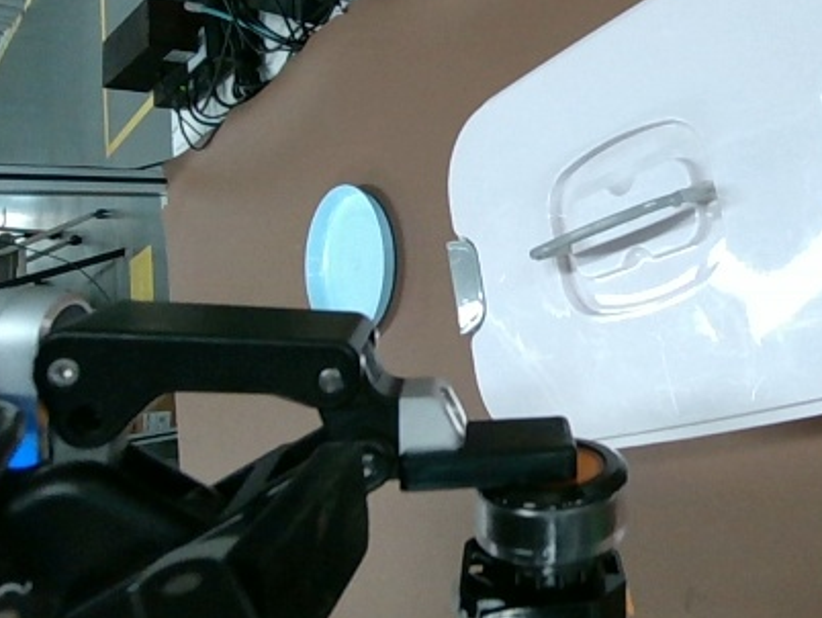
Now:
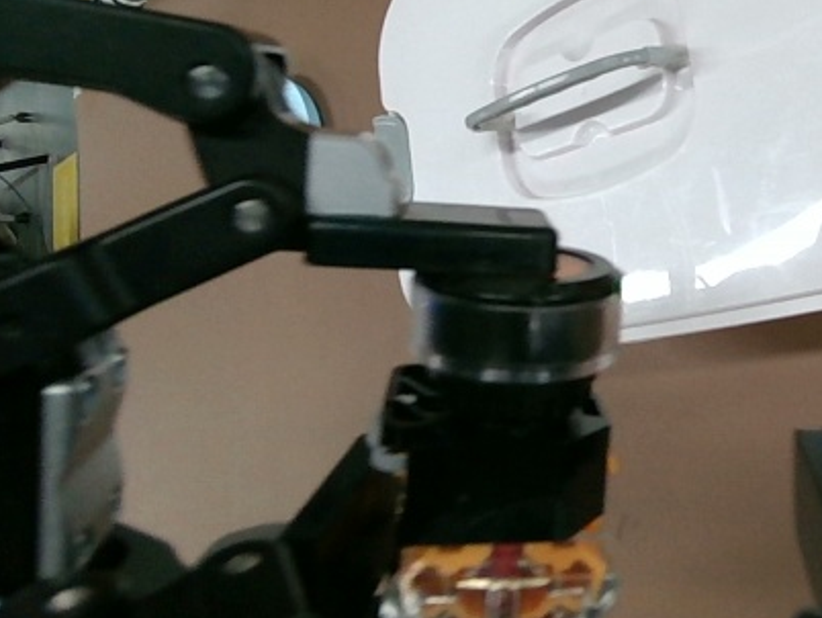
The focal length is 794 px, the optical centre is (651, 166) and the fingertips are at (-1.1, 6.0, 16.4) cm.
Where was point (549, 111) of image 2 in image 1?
[600, 239]
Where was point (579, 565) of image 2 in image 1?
out of view
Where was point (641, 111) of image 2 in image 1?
[678, 239]
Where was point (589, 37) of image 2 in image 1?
[630, 174]
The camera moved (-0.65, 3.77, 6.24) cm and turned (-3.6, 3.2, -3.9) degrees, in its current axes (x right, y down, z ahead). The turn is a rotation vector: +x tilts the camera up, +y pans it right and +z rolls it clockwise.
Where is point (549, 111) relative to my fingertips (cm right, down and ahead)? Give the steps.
Match in image 1: (600, 239)
Lens distortion: small
Without the rotation = (600, 239) rotated by (3.6, -3.2, 3.9) degrees = (552, 184)
Parallax in y = 184 - 111 = 73 px
Pixels from centre = 184 - 166 = 18 px
Depth = (focal length * move down - pixels from centre * move ahead) / parallax = (794 * 3.77 - 18 * 6.24) / 73 = (2993.38 - 112.32) / 73 = 2881.06 / 73 = 39.5 cm
Right of the camera = (x - centre x) * depth / focal length = (549 - 651) * 39.5 / 794 = -5.1 cm
Down from the camera = (y - centre y) * depth / focal length = (111 - 166) * 39.5 / 794 = -2.7 cm
From the fingertips = (right, down, depth) - fingertips = (-5.1, -2.7, 39.5) - (-1.1, 6.0, 16.4) = (-4.0, -8.7, 23.1) cm
Between the fingers? no
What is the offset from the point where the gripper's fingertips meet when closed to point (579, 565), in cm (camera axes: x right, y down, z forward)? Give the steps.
Match in image 1: out of view, so can't triangulate
Depth by eye ≈ 14.8 cm
Right of the camera = (x - centre x) * depth / focal length = (579 - 651) * 14.8 / 794 = -1.3 cm
Down from the camera = (y - centre y) * depth / focal length = (565 - 166) * 14.8 / 794 = 7.4 cm
From the fingertips = (right, down, depth) - fingertips = (-1.3, 7.4, 14.8) - (-1.1, 6.0, 16.4) = (-0.2, 1.4, -1.6) cm
Between the fingers? maybe
